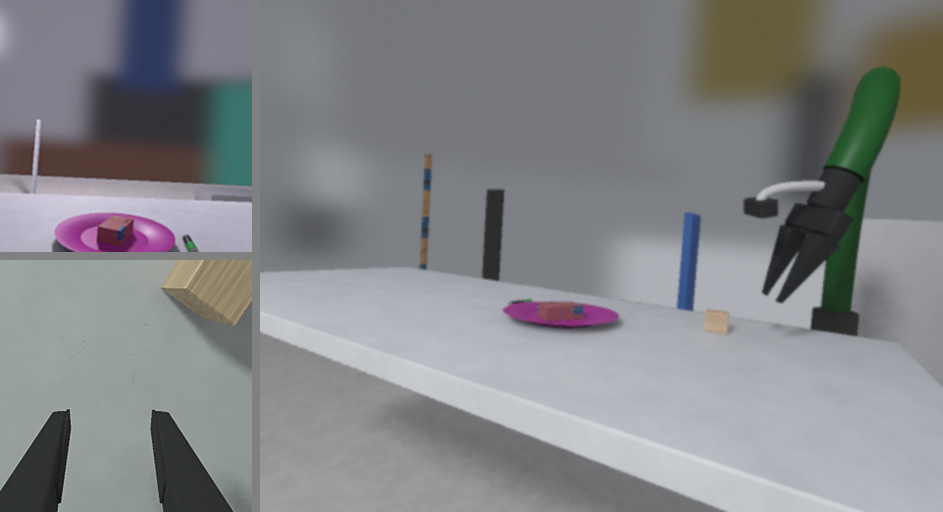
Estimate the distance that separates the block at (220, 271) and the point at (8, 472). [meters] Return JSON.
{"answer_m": 0.152}
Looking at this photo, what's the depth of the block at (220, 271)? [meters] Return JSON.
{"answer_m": 0.162}
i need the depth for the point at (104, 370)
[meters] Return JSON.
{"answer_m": 0.197}
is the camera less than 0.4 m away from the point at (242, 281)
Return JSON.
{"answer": true}
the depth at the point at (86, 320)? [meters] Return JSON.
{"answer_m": 0.187}
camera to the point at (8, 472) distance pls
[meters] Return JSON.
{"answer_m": 0.201}
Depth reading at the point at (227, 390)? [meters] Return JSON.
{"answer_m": 0.219}
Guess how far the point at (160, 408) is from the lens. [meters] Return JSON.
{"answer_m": 0.211}
